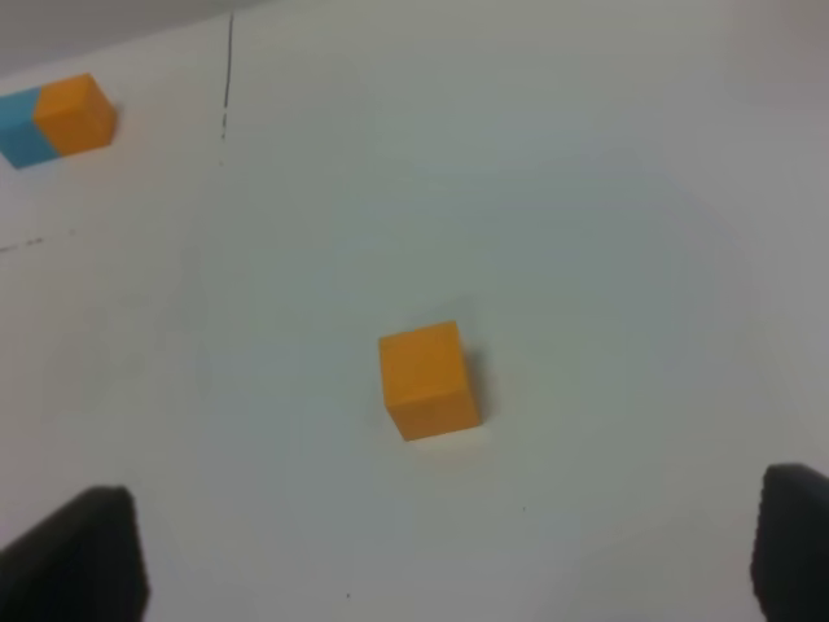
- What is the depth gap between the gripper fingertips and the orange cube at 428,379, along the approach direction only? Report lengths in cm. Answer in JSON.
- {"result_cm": 19.0}
